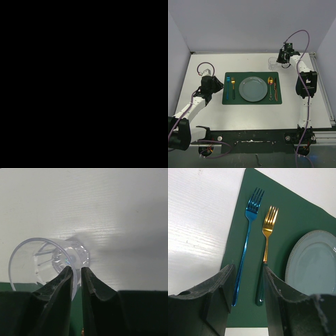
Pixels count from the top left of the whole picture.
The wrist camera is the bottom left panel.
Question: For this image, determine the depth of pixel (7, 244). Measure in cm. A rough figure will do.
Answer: Pixel (7, 244) sits about 26 cm away.

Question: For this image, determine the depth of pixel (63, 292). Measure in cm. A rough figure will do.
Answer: Pixel (63, 292) sits about 8 cm away.

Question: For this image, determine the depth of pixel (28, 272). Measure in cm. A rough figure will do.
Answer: Pixel (28, 272) sits about 26 cm away.

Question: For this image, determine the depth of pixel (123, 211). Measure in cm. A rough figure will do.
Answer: Pixel (123, 211) sits about 20 cm away.

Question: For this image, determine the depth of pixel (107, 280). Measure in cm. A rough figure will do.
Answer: Pixel (107, 280) sits about 22 cm away.

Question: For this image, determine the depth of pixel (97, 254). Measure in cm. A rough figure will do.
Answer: Pixel (97, 254) sits about 22 cm away.

